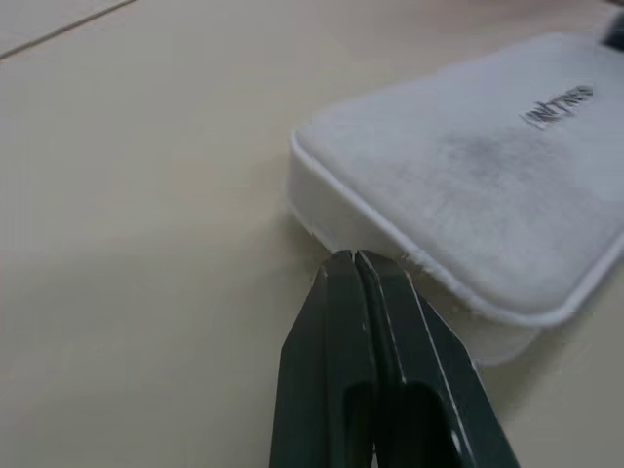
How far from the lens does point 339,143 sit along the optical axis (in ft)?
0.347

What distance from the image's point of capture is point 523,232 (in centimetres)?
9.1

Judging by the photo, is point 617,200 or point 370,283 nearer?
point 370,283

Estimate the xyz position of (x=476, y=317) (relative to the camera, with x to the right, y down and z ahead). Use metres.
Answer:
(0.035, 0.017, 0.081)

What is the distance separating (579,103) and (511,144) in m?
0.046

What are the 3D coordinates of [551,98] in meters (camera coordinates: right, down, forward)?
(0.085, -0.049, 0.135)

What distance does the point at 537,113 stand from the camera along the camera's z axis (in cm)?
12.8

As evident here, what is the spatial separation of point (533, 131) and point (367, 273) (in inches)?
3.37

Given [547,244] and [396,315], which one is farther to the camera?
[547,244]

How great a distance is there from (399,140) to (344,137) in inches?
0.61

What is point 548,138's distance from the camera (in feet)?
0.389

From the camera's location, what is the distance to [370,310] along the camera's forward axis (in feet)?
0.222

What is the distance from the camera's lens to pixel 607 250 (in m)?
0.094

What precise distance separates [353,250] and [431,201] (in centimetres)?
2.4

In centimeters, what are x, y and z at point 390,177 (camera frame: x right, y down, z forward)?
(2.0, -1.5, 9.8)

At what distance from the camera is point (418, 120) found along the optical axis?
0.117 meters

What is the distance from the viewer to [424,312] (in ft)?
0.224

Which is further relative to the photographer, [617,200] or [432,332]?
[617,200]

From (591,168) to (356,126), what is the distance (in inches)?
2.79

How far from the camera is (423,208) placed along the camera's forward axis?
0.298 ft

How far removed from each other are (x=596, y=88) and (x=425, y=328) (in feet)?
0.460
